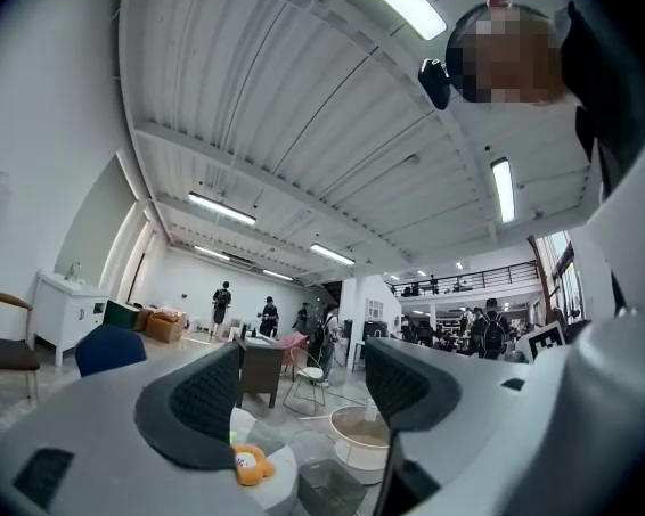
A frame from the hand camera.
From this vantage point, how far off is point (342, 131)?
1478 millimeters

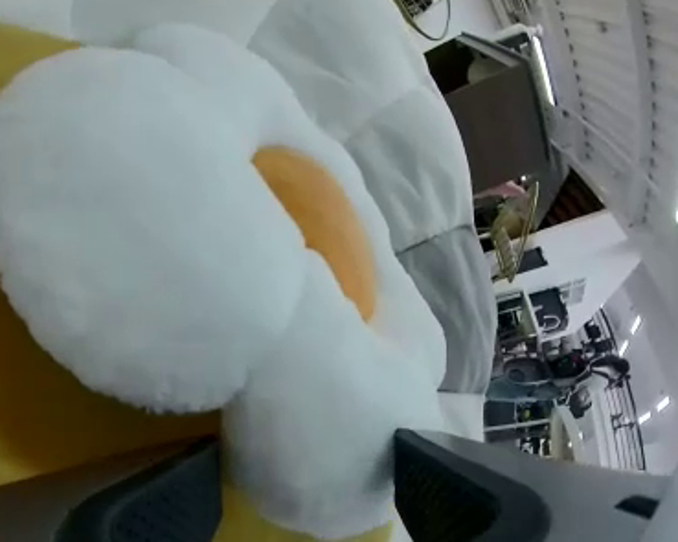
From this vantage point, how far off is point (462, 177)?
430 millimeters

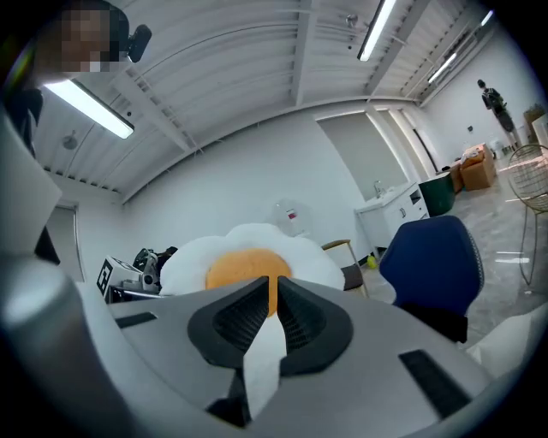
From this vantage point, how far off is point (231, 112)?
1595 millimeters

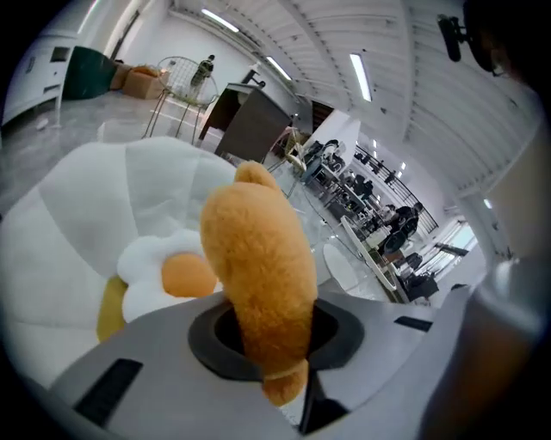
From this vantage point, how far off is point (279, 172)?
2531 millimeters

